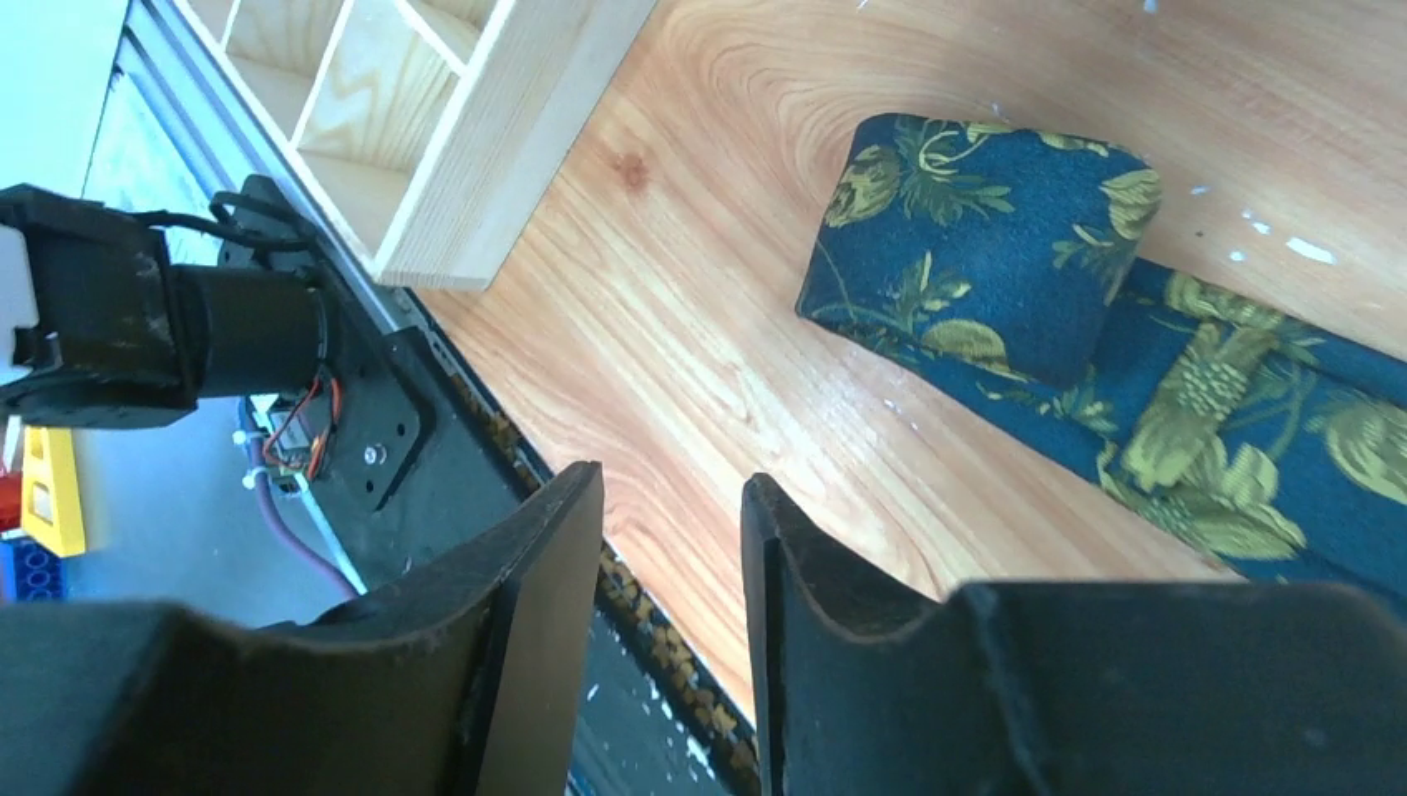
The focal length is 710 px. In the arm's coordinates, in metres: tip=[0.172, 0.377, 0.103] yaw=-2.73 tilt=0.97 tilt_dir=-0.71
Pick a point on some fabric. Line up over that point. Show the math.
Fabric: at (1208, 407)
Spot straight below the gripper: (835, 439)
Offset right in the picture ≈ 0.096 m
Offset up in the picture ≈ 0.014 m
Picture right, in the arm's axes = (cos(yaw), sin(yaw)) = (cos(-2.73), sin(-2.73)) = (-0.916, -0.400)
Picture up, in the arm's axes = (-sin(yaw), cos(yaw)) = (0.400, -0.916)
Move = offset right × picture right + offset up × picture up = 0.096 × (-0.916, -0.400) + 0.014 × (0.400, -0.916) = (-0.082, -0.051) m
Goal = tip + move = (0.172, 0.377) + (-0.082, -0.051) = (0.090, 0.326) m
Length of the move = √((-0.082)² + (-0.051)²) = 0.097 m
Lined up before moving (within 0.02 m)? 0.097 ≥ 0.02, so no
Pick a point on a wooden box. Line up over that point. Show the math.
Wooden box: at (422, 98)
Spot straight below the gripper: (835, 439)
Offset right in the picture ≈ -0.182 m
Offset up in the picture ≈ 0.141 m
Picture right, in the arm's axes = (cos(yaw), sin(yaw)) = (cos(-2.73), sin(-2.73)) = (-0.916, -0.400)
Picture up, in the arm's axes = (-sin(yaw), cos(yaw)) = (0.400, -0.916)
Move = offset right × picture right + offset up × picture up = -0.182 × (-0.916, -0.400) + 0.141 × (0.400, -0.916) = (0.223, -0.056) m
Goal = tip + move = (0.172, 0.377) + (0.223, -0.056) = (0.395, 0.321) m
Length of the move = √(0.223² + (-0.056)²) = 0.230 m
Lined up before moving (within 0.02 m)? 0.230 ≥ 0.02, so no
